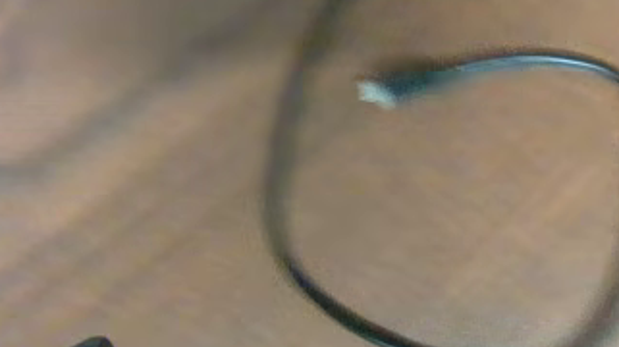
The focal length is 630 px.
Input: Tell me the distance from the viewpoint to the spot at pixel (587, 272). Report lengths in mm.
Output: 220 mm.
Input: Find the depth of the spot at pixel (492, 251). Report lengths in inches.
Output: I'd estimate 8.8 in.
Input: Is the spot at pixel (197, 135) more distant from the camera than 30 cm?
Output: no
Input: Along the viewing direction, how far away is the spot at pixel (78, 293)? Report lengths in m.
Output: 0.236 m or so.
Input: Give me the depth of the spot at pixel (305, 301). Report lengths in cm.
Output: 22.8 cm or so.
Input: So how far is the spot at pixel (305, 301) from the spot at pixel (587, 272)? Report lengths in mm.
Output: Roughly 104 mm.
